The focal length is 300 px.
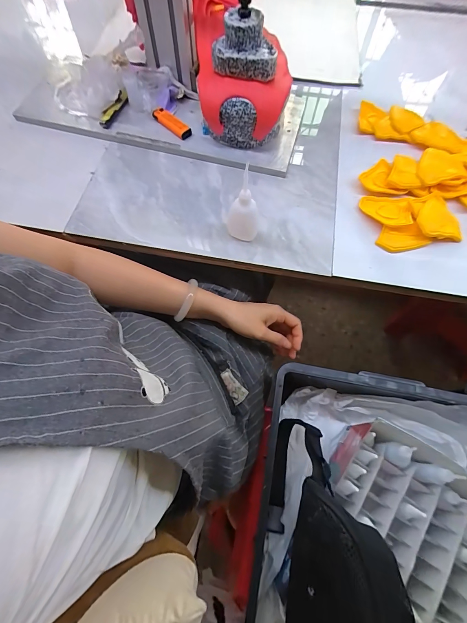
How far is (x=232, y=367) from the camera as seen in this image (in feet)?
1.452

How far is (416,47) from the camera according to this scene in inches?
33.72

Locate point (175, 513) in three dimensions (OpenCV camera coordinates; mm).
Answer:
(-68, 235, 347)

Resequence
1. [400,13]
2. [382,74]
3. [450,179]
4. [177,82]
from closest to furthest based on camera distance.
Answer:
[450,179], [177,82], [400,13], [382,74]

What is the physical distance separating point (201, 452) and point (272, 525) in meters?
0.228

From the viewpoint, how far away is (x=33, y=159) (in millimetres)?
513

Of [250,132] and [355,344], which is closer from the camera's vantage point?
[250,132]

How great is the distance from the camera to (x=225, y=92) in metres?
0.443

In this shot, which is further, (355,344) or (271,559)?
(355,344)

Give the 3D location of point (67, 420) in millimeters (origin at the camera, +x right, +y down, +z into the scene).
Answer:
(-103, 68, 184)

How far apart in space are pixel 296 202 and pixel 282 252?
0.345ft

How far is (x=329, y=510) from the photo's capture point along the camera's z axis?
0.307 meters

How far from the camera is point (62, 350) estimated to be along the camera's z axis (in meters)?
0.217

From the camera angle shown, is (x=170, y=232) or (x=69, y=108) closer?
(x=170, y=232)

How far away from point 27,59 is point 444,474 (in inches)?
69.17

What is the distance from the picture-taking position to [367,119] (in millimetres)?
546

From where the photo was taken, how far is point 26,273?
236mm

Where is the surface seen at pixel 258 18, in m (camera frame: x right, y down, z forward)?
(0.034, -0.393, 0.399)

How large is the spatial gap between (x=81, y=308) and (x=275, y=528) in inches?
15.92

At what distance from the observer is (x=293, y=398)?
0.509 m

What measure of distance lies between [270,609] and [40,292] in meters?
0.499

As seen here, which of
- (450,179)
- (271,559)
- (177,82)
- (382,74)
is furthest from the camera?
(382,74)

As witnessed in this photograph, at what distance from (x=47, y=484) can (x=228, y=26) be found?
0.546m
